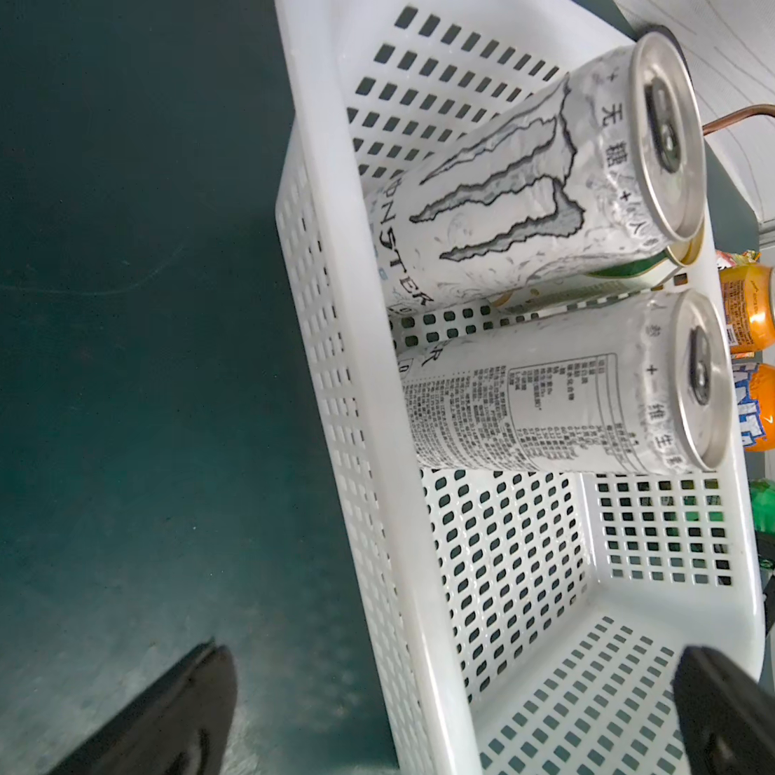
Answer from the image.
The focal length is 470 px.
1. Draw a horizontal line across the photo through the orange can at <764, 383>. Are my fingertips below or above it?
In the photo, the fingertips are below the orange can at <764, 383>.
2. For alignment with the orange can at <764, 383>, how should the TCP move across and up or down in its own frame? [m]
It's 0.224 m right and 0.053 m down in the gripper's frame.
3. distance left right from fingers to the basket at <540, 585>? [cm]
For the basket at <540, 585>: 5.5 cm right.
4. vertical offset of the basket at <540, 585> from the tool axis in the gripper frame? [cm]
For the arm to point straight at the basket at <540, 585>, its up/down shift in the end effector's frame is 15.0 cm down.
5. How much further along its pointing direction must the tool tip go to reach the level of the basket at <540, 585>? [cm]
Roughly 16.4 cm.
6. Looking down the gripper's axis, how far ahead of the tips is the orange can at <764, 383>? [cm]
25.0 cm from the fingertips.
